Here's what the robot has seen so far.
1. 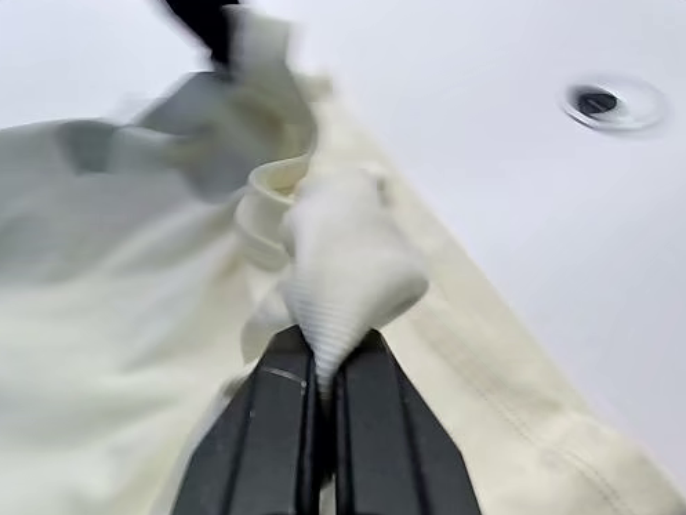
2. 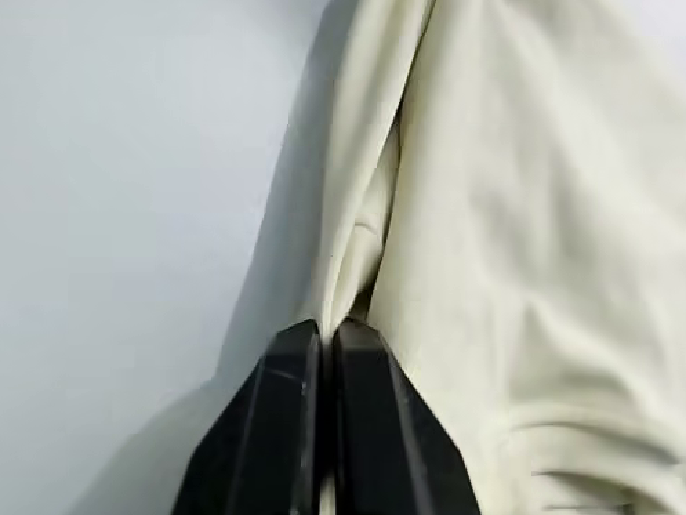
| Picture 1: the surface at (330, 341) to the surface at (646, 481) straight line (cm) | 12.3 |
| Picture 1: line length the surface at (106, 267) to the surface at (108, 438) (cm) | 8.4 |
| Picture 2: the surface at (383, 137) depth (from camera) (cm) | 11.2 |
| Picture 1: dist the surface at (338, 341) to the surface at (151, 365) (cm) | 12.5 |
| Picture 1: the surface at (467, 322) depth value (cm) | 16.6 |
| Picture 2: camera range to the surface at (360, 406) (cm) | 6.4 |
